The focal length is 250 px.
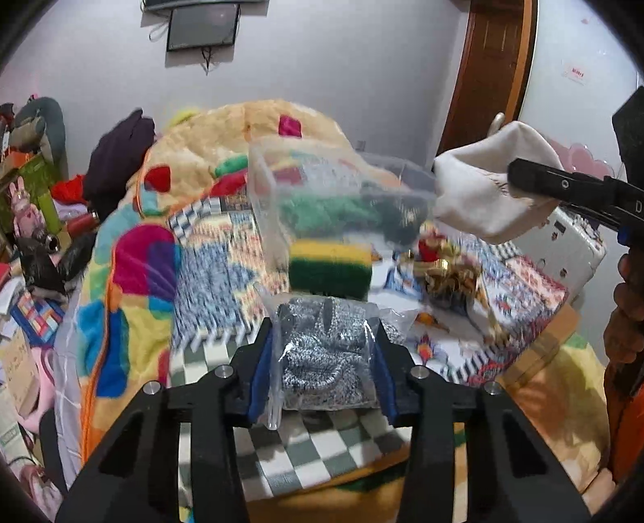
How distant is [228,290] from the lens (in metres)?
0.190

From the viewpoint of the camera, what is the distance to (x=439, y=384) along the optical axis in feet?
0.226

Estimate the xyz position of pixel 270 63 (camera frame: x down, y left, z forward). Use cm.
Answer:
(-122.5, 32.4, 117.6)

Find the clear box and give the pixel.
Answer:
(322, 193)

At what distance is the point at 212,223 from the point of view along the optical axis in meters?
0.267

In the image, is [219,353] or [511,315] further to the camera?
[511,315]

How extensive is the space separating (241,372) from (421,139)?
98.49 inches

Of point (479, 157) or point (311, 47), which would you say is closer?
point (479, 157)

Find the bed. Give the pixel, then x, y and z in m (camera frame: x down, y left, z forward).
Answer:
(225, 263), at (0.002, 0.087, 0.215)

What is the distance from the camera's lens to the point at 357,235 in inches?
9.29

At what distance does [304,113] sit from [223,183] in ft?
1.679

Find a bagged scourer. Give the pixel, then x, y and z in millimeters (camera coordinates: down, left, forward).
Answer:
(322, 357), at (43, 0, 107)

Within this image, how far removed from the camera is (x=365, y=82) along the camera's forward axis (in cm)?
149.0

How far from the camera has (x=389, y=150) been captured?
2.015 metres

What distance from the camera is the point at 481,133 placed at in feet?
5.199

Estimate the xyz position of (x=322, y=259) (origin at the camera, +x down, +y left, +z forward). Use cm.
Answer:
(-0.2, 0.0, 18.5)

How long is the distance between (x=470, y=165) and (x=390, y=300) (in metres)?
0.130

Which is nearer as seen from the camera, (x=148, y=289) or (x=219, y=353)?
(x=219, y=353)

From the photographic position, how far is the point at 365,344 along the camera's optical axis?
0.362ft

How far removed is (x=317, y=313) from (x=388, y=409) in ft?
0.203
